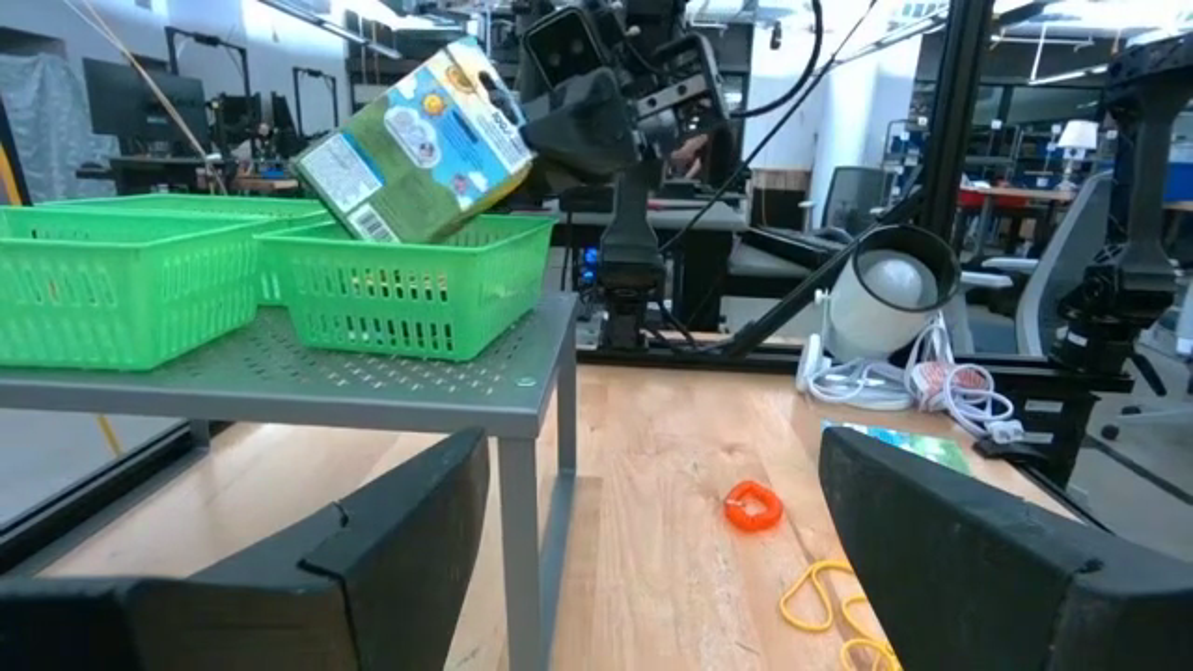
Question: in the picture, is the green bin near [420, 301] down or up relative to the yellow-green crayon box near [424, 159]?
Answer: down

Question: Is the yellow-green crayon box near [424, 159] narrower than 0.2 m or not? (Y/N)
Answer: Y

